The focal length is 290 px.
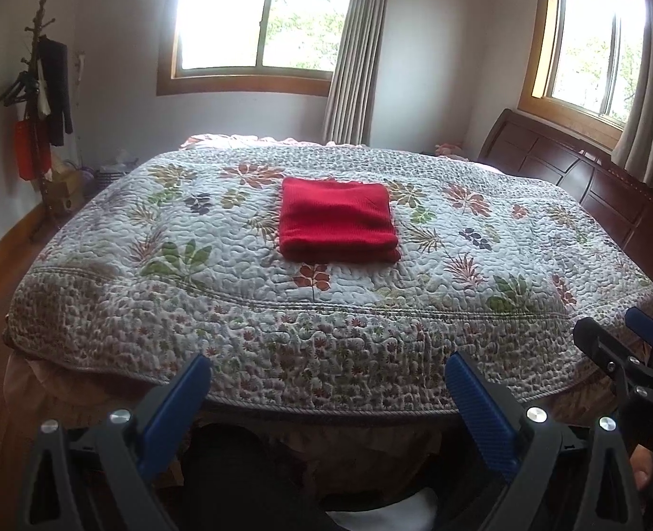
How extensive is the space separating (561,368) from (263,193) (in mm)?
745

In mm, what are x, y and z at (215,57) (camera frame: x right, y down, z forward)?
(-903, -1689, 1809)

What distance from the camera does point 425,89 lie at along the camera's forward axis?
1984 millimetres

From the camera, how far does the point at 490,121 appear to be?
1893 millimetres

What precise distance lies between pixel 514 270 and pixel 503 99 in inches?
79.45

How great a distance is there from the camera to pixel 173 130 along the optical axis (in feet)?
6.647

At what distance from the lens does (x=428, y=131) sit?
222.3 cm

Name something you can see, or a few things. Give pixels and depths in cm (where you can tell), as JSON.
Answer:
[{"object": "flowery quilt", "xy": [471, 251], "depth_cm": 55.5}, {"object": "floral quilt", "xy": [242, 327], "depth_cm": 39.2}, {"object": "coat stand", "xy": [39, 103]}]

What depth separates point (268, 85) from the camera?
1956 millimetres

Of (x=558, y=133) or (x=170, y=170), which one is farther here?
(x=558, y=133)

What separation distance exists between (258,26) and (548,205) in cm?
231.1

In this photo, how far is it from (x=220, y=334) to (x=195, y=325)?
38mm

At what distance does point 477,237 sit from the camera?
2.002 feet

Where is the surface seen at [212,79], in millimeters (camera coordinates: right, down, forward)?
(-897, -1467, 1849)

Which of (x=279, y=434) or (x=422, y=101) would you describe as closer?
(x=279, y=434)

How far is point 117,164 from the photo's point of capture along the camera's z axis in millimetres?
1928

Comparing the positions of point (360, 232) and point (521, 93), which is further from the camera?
point (521, 93)

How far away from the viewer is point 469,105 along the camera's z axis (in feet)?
6.894
